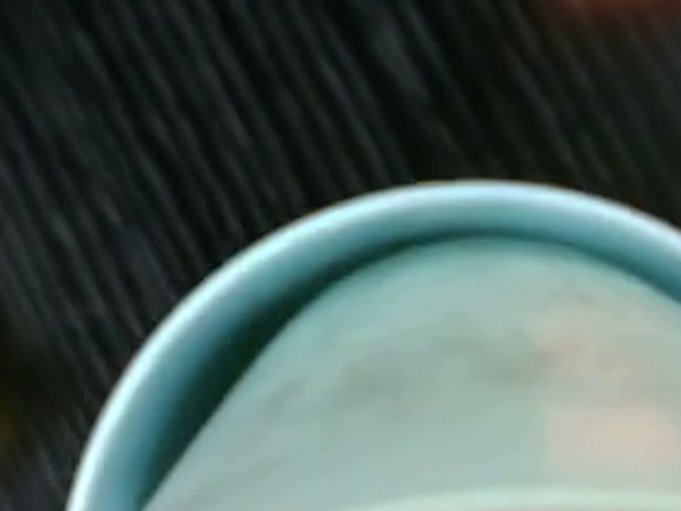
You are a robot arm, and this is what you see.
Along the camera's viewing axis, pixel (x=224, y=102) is 0.233 m out.
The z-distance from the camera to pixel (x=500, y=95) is 0.229 m.
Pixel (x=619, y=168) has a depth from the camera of 0.227 m.
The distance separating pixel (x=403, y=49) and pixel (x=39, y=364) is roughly 0.078 m.
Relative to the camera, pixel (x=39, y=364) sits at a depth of 0.239 m.
